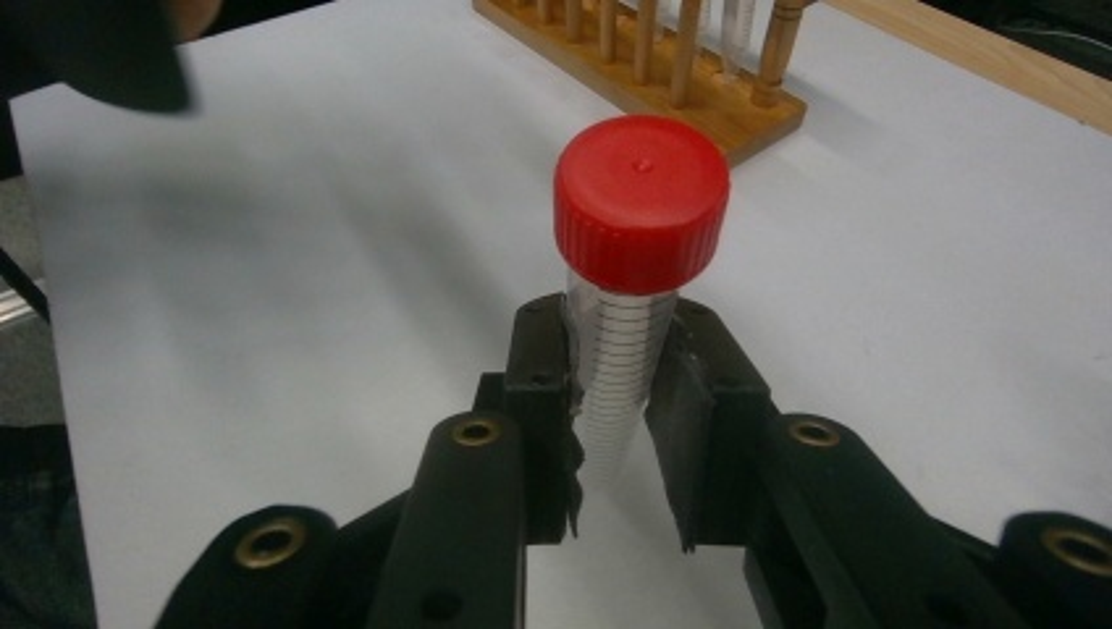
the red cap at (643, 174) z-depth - 62 mm
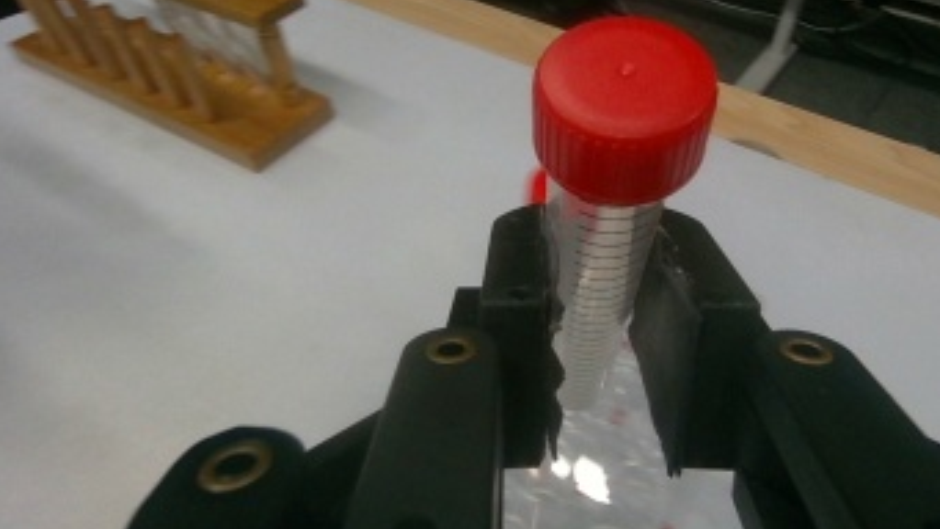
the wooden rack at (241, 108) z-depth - 373 mm
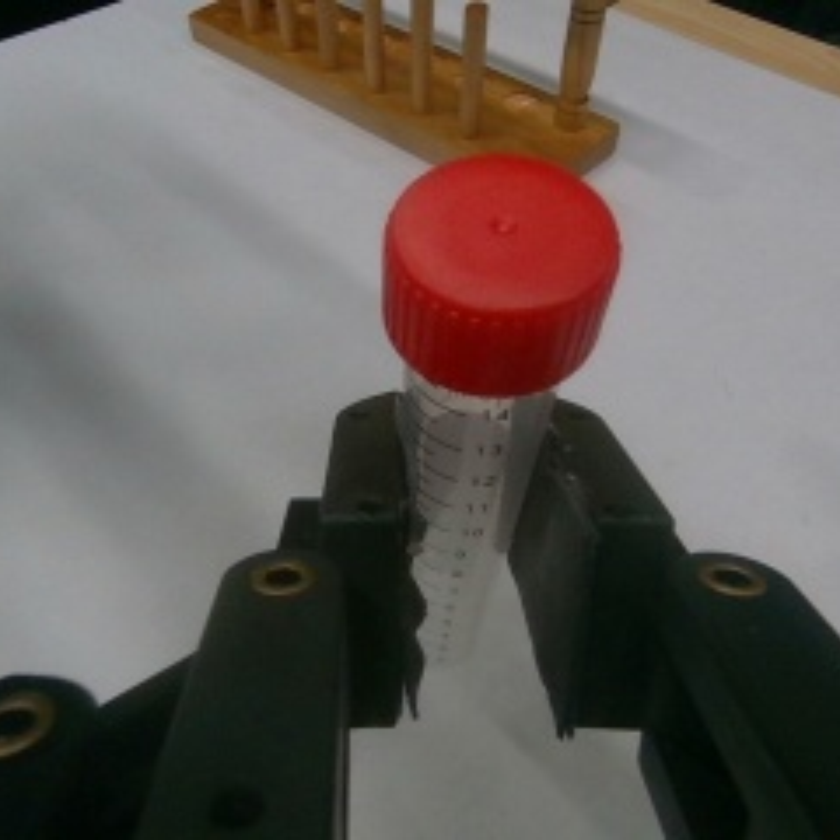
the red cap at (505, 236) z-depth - 62 mm
